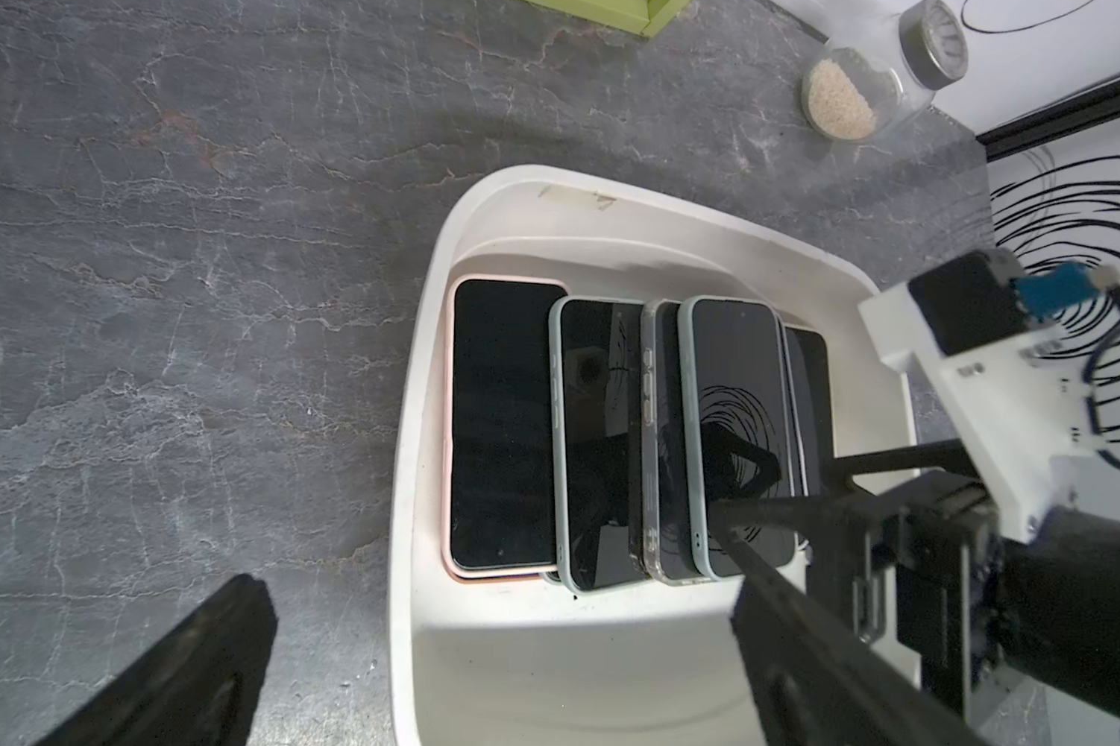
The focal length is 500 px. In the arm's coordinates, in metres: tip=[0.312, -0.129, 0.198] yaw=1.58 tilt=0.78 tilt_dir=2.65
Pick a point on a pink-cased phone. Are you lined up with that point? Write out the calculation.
Pink-cased phone: at (504, 574)
Going straight down, the gripper lands at: (346, 481)
Offset right in the image: about 0.079 m
Offset up in the image: about -0.045 m
Image right, in the arm's axes = (cos(yaw), sin(yaw)) = (cos(1.58), sin(1.58)) = (-0.009, 1.000)
Image up, in the arm's axes = (-sin(yaw), cos(yaw)) = (-1.000, -0.009)
Move = offset right * image right + offset up * image up = 0.079 * (-0.009, 1.000) + (-0.045) * (-1.000, -0.009) = (0.044, 0.079) m
Goal = tip + move = (0.312, -0.129) + (0.044, 0.079) = (0.356, -0.050) m
Length of the move = sqrt(0.044^2 + 0.079^2) = 0.090 m
Lined up (within 0.02 m)? 0.090 >= 0.02, so no
